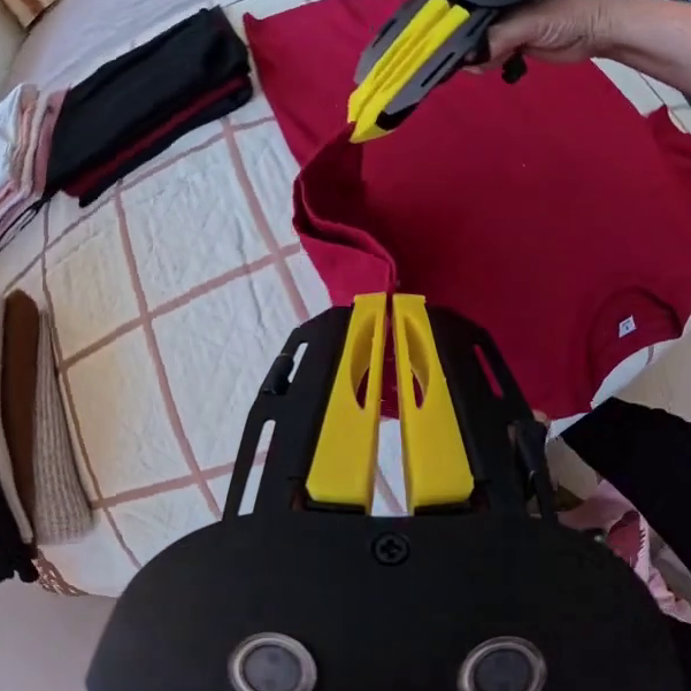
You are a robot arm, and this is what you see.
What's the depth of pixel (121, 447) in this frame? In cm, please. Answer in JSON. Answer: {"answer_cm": 37.9}
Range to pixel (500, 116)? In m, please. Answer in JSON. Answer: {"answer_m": 0.325}
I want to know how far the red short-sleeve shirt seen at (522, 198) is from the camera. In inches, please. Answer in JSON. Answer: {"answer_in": 12.7}
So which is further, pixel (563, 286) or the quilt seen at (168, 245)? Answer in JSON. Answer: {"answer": "quilt seen at (168, 245)"}
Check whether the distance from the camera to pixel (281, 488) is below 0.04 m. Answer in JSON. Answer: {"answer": false}
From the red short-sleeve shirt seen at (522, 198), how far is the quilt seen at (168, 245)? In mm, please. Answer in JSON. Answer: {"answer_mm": 460}
